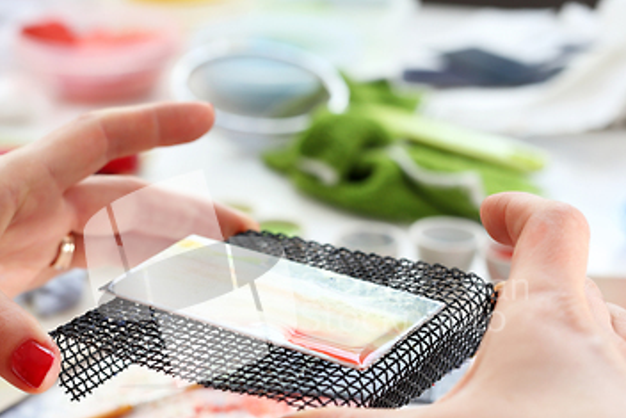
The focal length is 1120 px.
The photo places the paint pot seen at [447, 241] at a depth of 24.2in.
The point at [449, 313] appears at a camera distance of 16.8in.
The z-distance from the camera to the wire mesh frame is 16.3in.
